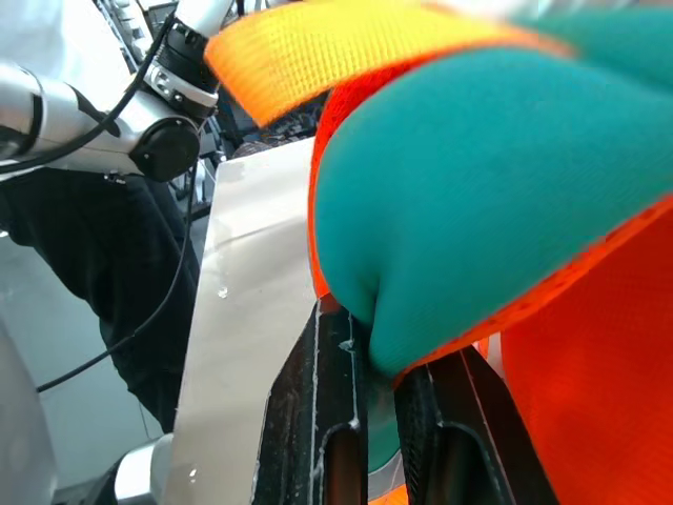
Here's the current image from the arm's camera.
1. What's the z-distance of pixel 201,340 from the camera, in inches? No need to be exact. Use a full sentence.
Pixel 201,340 is at a depth of 15 in.
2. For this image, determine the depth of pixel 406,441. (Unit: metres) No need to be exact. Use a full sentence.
The distance between the lens and pixel 406,441 is 0.07 m.
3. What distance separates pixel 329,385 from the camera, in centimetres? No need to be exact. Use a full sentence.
The depth of pixel 329,385 is 6 cm.
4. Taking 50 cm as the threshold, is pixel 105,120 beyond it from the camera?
no
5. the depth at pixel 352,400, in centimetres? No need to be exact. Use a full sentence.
Pixel 352,400 sits 6 cm from the camera.
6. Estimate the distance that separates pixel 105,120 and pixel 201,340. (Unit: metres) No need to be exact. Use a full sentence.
The real-world distance between pixel 105,120 and pixel 201,340 is approximately 0.20 m.
